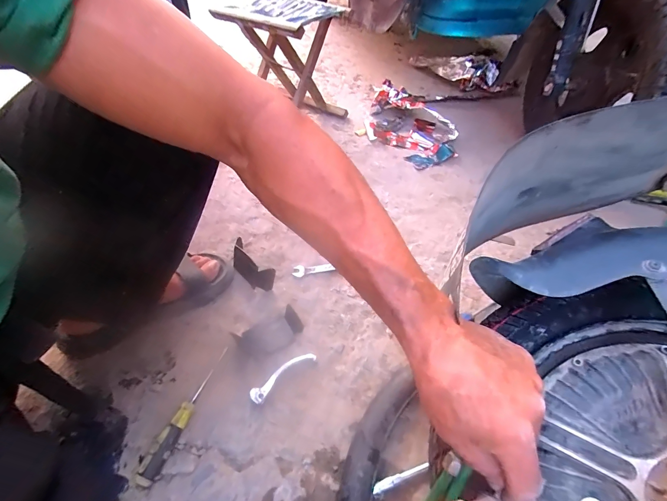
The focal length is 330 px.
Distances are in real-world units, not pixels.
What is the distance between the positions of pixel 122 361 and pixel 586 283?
0.626m

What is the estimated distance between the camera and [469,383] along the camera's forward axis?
0.752 feet

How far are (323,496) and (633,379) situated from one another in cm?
37.0

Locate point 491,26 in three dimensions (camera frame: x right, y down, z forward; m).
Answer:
(0.463, -0.656, 0.958)

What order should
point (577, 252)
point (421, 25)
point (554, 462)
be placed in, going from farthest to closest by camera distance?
point (421, 25) > point (577, 252) > point (554, 462)

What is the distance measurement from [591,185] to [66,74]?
0.463 m

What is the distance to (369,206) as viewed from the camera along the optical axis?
27.0cm

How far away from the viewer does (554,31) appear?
0.915 metres

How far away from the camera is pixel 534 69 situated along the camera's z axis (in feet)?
3.550

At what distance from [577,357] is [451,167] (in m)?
0.728

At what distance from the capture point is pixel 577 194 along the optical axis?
1.183ft

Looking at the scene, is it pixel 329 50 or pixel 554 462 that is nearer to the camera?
pixel 554 462

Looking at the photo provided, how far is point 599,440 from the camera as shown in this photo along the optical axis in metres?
0.255

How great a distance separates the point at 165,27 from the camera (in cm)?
22.0

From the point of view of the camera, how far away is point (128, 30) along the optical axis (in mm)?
204

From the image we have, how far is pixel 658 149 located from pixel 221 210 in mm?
745

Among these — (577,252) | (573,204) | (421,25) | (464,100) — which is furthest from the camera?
(464,100)

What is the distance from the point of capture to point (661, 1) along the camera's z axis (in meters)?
0.615

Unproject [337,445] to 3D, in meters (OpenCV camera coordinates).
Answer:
(0.005, 0.274, 0.461)

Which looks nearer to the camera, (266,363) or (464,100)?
(266,363)

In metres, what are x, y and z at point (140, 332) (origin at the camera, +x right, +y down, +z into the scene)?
(-0.331, 0.141, 0.562)

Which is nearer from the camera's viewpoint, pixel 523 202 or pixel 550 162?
pixel 550 162

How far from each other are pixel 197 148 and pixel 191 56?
6.6cm
